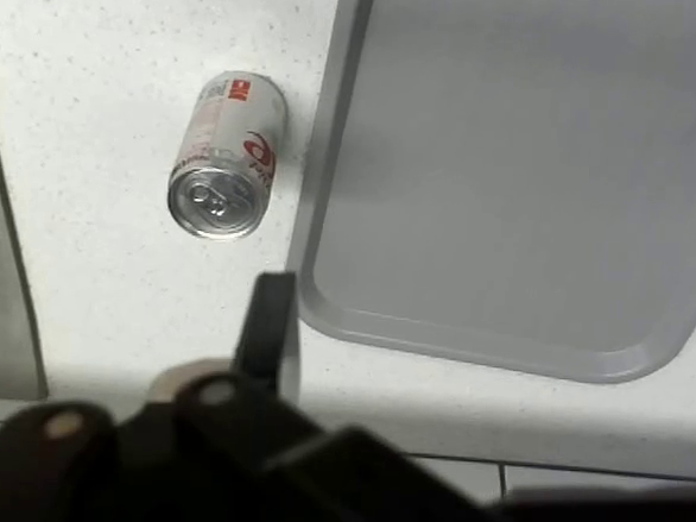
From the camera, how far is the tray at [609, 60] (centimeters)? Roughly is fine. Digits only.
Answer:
53
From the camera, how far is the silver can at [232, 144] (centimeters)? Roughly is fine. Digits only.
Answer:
48
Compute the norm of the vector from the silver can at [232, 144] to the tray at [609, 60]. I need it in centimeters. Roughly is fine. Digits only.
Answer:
23
